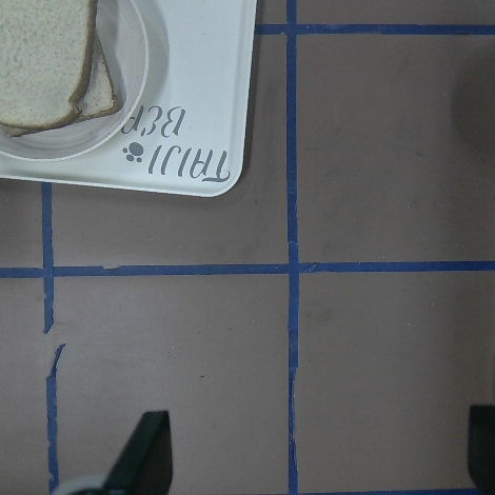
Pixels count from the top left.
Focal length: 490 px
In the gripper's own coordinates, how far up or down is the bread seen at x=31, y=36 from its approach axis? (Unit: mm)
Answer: The up/down move of the end effector in its own frame that lines it up with the bread seen at x=31, y=36 is 208mm up.
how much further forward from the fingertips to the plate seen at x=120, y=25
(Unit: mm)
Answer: Estimated 344mm.
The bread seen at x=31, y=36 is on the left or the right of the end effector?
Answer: The bread seen at x=31, y=36? left.
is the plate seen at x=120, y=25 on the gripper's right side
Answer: No
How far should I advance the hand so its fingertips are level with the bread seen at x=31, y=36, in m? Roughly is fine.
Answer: Estimated 0.29m.
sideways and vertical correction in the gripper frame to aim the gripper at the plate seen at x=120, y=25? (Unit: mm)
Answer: The gripper should go 169mm to the left and 232mm up.
